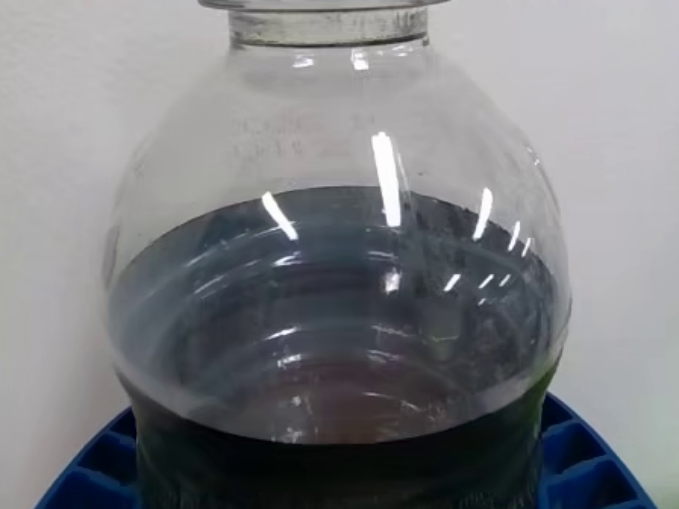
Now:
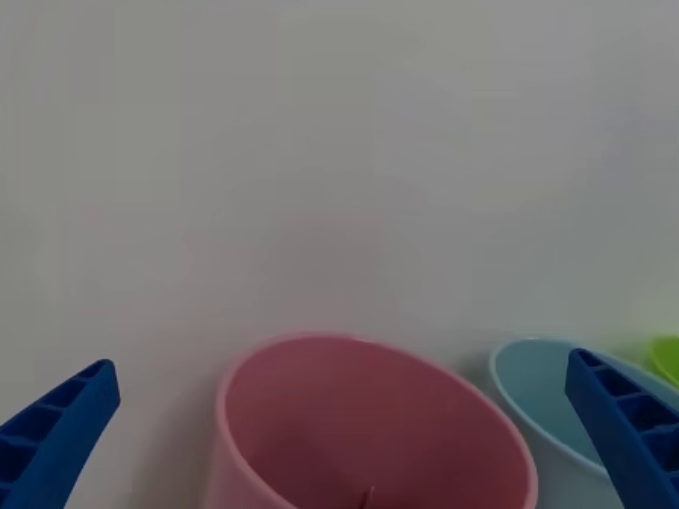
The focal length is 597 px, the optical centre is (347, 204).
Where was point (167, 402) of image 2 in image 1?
out of view
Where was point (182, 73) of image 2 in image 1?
out of view
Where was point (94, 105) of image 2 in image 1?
out of view
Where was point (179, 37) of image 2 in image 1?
out of view
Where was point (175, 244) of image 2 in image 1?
out of view
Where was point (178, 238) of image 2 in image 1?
out of view
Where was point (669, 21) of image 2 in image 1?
out of view
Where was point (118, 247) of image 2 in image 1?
out of view
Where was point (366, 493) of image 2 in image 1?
out of view
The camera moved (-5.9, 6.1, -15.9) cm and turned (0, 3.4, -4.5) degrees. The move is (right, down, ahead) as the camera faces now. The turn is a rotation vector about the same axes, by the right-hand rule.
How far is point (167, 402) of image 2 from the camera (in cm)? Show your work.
Match in image 1: out of view, so can't triangulate
Depth by eye ≈ 36.8 cm
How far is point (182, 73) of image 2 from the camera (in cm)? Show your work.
Match in image 1: out of view, so can't triangulate
Depth by eye ≈ 30.6 cm
